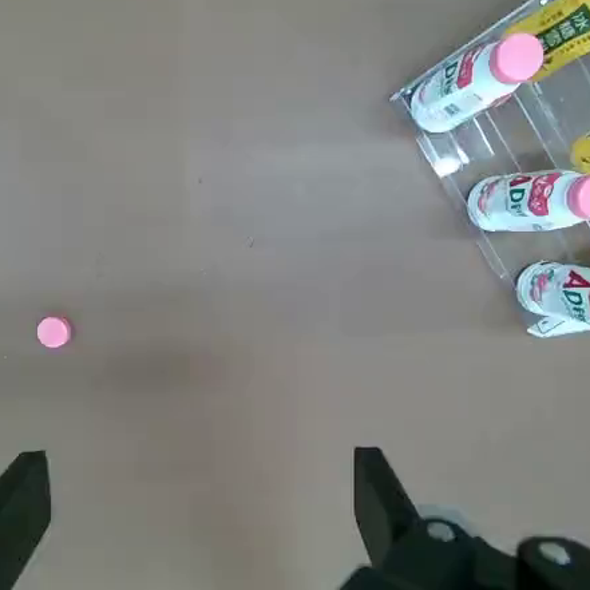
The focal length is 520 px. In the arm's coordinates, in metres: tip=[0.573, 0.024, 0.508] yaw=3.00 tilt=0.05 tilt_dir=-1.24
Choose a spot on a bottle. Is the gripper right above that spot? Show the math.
Bottle: pixel (487, 71)
Going straight down, the gripper lands at: (237, 285)
Error right in the image: about 0.223 m
Error up in the image: about 0.206 m
Image right, in the arm's axes = (cos(yaw), sin(yaw)) = (cos(3.00), sin(3.00)) = (-0.990, 0.141)
Image up, in the arm's axes = (-sin(yaw), cos(yaw)) = (-0.141, -0.990)
Move = error right * image right + error up * image up = 0.223 * (-0.990, 0.141) + 0.206 * (-0.141, -0.990) = (-0.250, -0.172) m
Goal = tip + move = (0.573, 0.024) + (-0.250, -0.172) = (0.323, -0.148) m
Distance to move = sqrt((-0.250)^2 + (-0.172)^2) = 0.303 m
Lined up (within 0.02 m)? 0.303 >= 0.02, so no
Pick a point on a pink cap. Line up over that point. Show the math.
Pink cap: pixel (519, 55)
Going straight down, the gripper lands at: (237, 285)
Error right in the image: about 0.240 m
Error up in the image: about 0.213 m
Image right, in the arm's axes = (cos(yaw), sin(yaw)) = (cos(3.00), sin(3.00)) = (-0.990, 0.141)
Image up, in the arm's axes = (-sin(yaw), cos(yaw)) = (-0.141, -0.990)
Move = error right * image right + error up * image up = 0.240 * (-0.990, 0.141) + 0.213 * (-0.141, -0.990) = (-0.268, -0.177) m
Goal = tip + move = (0.573, 0.024) + (-0.268, -0.177) = (0.305, -0.153) m
Distance to move = sqrt((-0.268)^2 + (-0.177)^2) = 0.321 m
Already lined up (within 0.02 m)? 0.321 >= 0.02, so no
